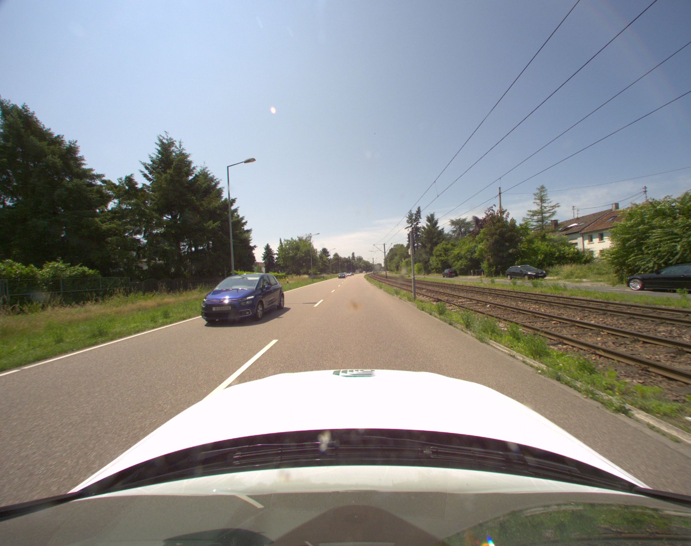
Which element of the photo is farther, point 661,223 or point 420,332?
point 661,223

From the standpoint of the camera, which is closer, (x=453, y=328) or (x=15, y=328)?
(x=453, y=328)

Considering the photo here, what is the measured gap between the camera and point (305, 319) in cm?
853

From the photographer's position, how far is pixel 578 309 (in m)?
8.66

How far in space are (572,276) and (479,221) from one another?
25.3 metres

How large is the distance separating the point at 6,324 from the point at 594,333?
625 inches

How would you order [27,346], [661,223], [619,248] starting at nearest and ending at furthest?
[27,346]
[661,223]
[619,248]

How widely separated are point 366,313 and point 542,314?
5.63 m

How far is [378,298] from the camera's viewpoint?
15094mm

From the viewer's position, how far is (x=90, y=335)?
7348 mm

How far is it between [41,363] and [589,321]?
11.8m

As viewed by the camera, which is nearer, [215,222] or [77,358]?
[77,358]

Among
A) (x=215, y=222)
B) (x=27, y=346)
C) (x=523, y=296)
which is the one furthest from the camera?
(x=215, y=222)

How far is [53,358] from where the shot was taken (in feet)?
16.8

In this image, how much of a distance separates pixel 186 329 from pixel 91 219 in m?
21.3

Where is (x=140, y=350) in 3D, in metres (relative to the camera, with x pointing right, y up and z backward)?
(-4.51, -1.67, -5.54)

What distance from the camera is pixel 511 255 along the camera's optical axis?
104ft

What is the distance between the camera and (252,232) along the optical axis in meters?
34.2

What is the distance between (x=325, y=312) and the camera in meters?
9.90

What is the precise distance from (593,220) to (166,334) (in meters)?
63.3

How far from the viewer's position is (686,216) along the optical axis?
14.7m

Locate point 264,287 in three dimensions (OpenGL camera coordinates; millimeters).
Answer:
(-3207, -582, -9686)

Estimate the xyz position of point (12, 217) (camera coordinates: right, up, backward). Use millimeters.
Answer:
(-24280, 3837, -18602)
